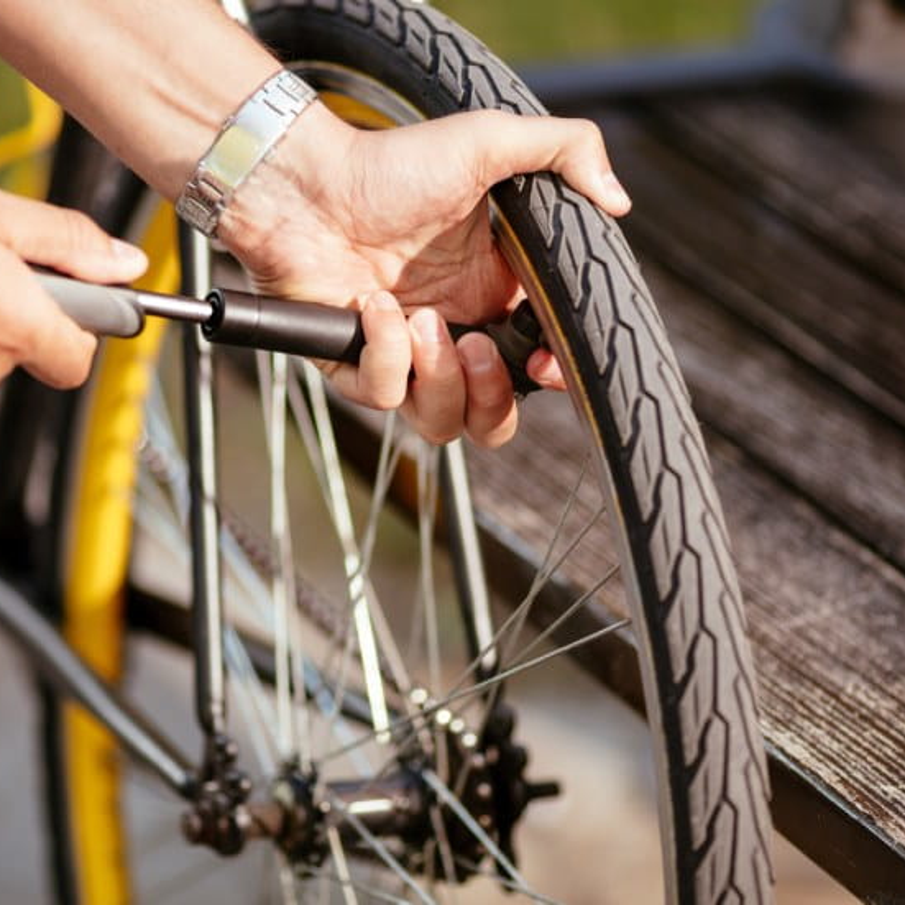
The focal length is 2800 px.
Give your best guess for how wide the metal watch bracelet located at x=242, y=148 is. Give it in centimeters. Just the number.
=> 1.8
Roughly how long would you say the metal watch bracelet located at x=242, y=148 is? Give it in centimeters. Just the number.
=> 6.1
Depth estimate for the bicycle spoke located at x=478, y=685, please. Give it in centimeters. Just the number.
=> 94.3
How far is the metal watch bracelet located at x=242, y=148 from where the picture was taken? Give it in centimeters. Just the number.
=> 93.6
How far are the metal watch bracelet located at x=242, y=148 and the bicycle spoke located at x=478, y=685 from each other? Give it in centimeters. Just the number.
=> 19.7
